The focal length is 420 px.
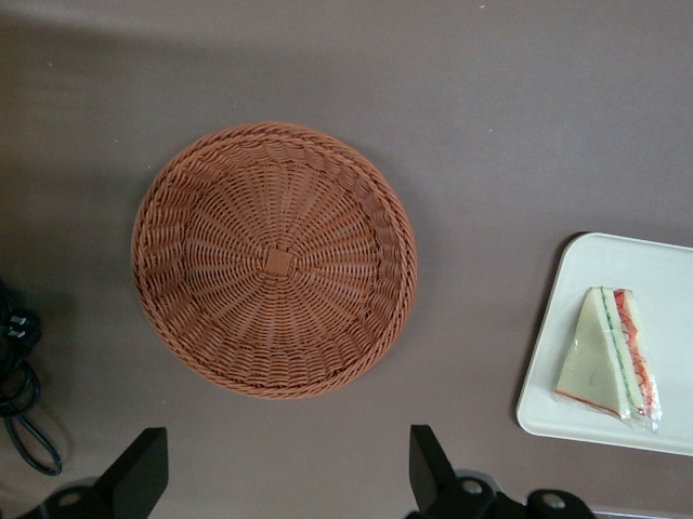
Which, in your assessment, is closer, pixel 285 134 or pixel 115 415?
pixel 285 134

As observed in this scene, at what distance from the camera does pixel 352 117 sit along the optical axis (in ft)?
1.46

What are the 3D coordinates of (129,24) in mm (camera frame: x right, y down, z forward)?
(-223, -244, 423)

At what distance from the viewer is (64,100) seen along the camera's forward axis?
440mm

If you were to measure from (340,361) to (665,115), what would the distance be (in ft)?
1.45

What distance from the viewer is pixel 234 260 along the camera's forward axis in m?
0.47

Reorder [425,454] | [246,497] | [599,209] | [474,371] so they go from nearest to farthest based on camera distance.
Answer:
[425,454]
[599,209]
[474,371]
[246,497]

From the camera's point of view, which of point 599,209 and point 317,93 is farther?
point 599,209

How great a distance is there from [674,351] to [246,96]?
586mm

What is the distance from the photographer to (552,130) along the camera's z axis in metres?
0.45

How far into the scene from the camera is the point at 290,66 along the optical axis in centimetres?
43.2

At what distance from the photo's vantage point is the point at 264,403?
53.1cm

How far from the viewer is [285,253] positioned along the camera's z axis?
0.47 meters

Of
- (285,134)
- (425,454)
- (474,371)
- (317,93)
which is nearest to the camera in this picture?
(425,454)

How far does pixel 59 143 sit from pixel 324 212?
29.6 centimetres

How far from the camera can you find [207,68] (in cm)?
43.3

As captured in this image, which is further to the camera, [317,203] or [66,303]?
[66,303]

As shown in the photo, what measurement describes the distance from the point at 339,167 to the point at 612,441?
498 mm

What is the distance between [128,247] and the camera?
18.85 inches

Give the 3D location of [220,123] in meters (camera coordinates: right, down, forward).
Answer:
(-0.137, -0.151, 0.446)

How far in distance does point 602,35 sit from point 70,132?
0.57m

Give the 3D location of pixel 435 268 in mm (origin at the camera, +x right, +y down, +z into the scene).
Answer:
(100, 4, 488)

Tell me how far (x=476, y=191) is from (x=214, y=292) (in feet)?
1.04
